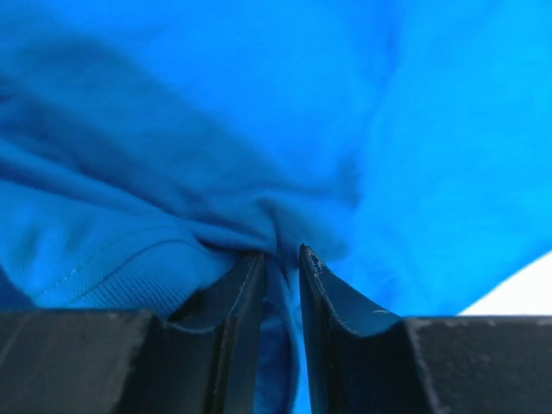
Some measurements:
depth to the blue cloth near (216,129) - 12.5 centimeters
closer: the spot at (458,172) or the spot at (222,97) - the spot at (222,97)
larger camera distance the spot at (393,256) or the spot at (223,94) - the spot at (393,256)
